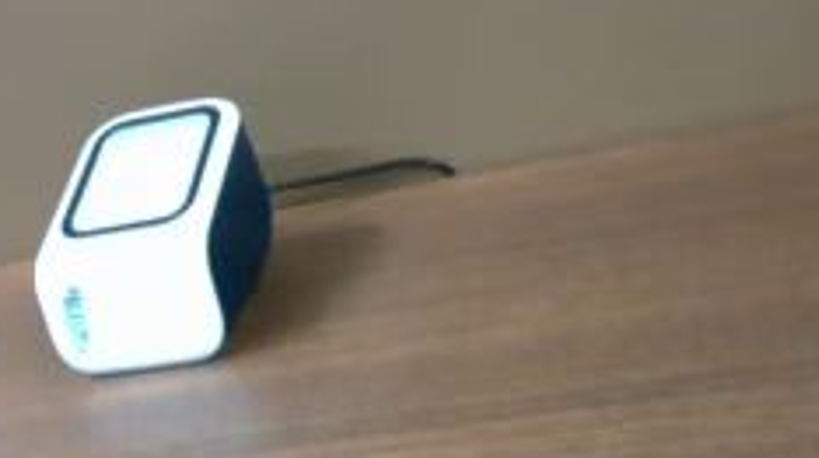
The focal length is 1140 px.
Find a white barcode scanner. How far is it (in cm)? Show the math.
Position in the image: (155, 242)
Edge pixels: (41, 256), (272, 218)
Size in the image = √((272 - 41)² + (256 - 218)²) = 234 px
Physical size ≈ 11.5 cm
Depth = focal length · physical size / size in the image = 1140 · 11.5 / 234 = 56.0 cm
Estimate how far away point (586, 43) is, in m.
0.608
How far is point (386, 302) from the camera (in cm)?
53.2
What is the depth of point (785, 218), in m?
0.511
